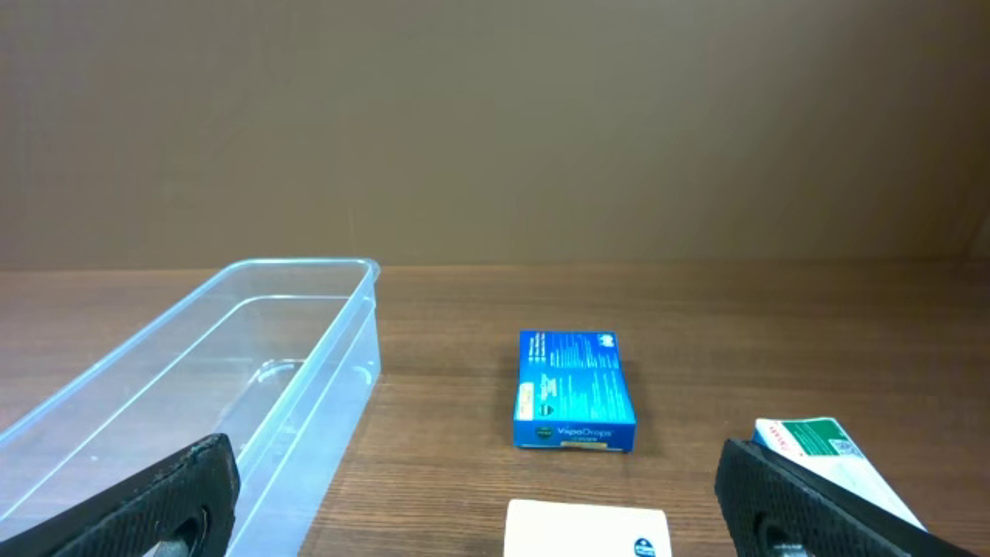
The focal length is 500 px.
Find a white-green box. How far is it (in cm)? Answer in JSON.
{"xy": [829, 458], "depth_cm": 30.1}
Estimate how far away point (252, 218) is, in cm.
62.8
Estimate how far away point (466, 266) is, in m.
0.632
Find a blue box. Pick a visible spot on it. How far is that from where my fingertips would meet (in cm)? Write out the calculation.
Where the fingertips would meet: pixel (489, 461), depth ≈ 9.5 cm
Blue box: pixel (576, 392), depth ≈ 36.1 cm
Forward = object depth - fingertip depth = 36.1 - 9.5 = 26.6 cm
Right of the fingertips ≈ 6.2 cm
Down from the fingertips ≈ 4.8 cm
Straight-line distance = √(forward² + right² + down²) = √(26.6² + 6.2² + 4.8²) = 27.7 cm
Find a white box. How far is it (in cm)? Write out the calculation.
Position in the image: (588, 531)
Opposite edges: (505, 527), (667, 527)
Size in the image = 667 - 505 = 162 px
Real size ≈ 7.9 cm
Depth = focal length × real size / size in the image = 500 × 7.9 / 162 = 24.4 cm
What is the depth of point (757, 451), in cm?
8.5
